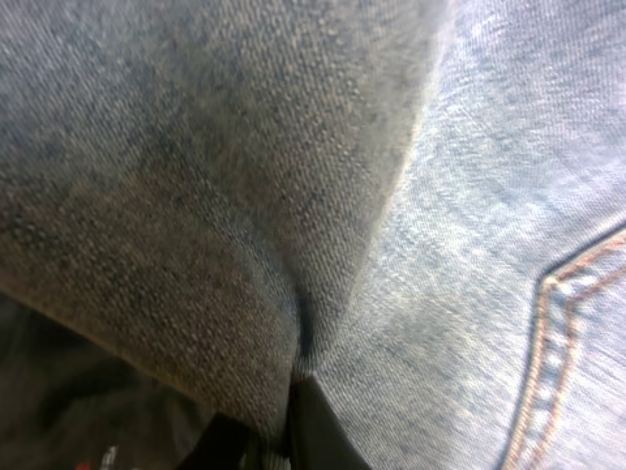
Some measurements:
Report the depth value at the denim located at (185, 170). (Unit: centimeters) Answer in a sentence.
The distance between the lens and the denim located at (185, 170) is 11.2 centimeters.

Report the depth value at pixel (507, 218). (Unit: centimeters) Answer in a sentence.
The distance between the lens and pixel (507, 218) is 15.3 centimeters.

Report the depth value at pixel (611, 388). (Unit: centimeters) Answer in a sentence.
The distance between the lens and pixel (611, 388) is 16.4 centimeters.

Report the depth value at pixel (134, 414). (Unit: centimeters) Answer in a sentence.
The distance between the lens and pixel (134, 414) is 11.3 centimeters.

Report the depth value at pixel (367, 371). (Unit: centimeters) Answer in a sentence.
The distance between the lens and pixel (367, 371) is 13.3 centimeters.

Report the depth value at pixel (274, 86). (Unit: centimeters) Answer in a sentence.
The distance between the lens and pixel (274, 86) is 11.9 centimeters.

